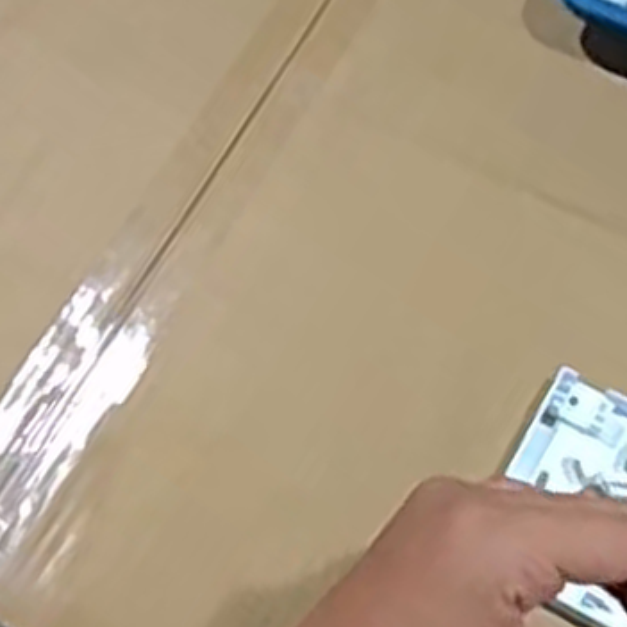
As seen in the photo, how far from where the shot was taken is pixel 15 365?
0.578 meters

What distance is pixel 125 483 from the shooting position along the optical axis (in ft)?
1.802

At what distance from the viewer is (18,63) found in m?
0.652

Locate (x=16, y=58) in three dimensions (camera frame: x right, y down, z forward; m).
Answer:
(-0.147, -0.127, 0.653)

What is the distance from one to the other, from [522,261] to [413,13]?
0.430 ft

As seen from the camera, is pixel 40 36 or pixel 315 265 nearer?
pixel 315 265

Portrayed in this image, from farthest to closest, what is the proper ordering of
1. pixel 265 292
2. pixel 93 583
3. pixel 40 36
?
1. pixel 40 36
2. pixel 265 292
3. pixel 93 583

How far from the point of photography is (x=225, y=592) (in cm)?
54.4

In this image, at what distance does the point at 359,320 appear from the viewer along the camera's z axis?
0.594 meters

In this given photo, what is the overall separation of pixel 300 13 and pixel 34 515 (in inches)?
10.53

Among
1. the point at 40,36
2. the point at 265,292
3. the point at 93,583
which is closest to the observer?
the point at 93,583

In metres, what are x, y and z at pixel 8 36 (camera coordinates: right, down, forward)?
(-0.153, -0.139, 0.659)

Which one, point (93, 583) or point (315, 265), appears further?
point (315, 265)

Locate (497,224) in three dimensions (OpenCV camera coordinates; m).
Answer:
(0.087, -0.042, 0.615)

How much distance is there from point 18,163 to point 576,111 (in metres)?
0.267

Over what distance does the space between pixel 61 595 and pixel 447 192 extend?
0.246 metres

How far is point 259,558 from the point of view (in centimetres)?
55.3

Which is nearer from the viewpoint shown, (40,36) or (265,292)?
(265,292)

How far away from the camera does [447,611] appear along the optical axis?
34.1cm

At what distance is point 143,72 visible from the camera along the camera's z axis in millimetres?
638

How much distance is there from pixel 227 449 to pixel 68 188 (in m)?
0.148

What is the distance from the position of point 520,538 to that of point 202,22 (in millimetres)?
382

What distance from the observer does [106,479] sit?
1.805ft
